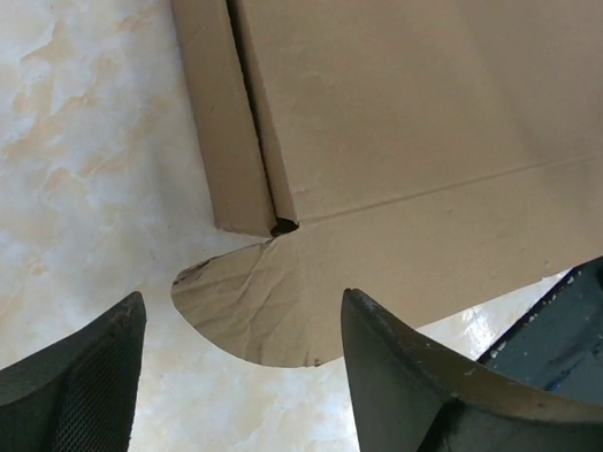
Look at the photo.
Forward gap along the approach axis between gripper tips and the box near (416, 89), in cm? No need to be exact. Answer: Roughly 12 cm
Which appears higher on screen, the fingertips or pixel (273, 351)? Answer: The fingertips
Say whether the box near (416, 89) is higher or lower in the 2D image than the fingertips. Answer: Higher
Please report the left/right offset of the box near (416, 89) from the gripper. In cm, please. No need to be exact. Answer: Right 8 cm
